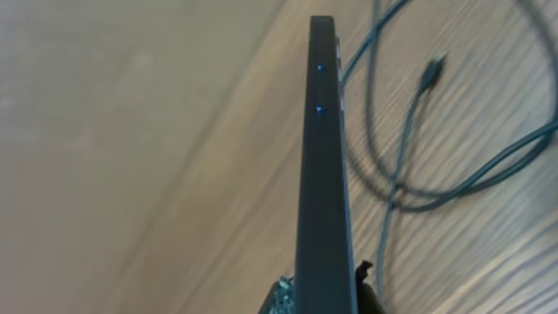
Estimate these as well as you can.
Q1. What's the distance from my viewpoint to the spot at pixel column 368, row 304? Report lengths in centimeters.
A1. approximately 7.9 cm

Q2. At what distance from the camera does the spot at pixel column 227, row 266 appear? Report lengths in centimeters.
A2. approximately 52.9 cm

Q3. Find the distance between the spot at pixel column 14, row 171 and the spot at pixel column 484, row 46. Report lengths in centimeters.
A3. approximately 54.5 cm

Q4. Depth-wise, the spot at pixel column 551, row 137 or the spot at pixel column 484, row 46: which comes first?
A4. the spot at pixel column 551, row 137

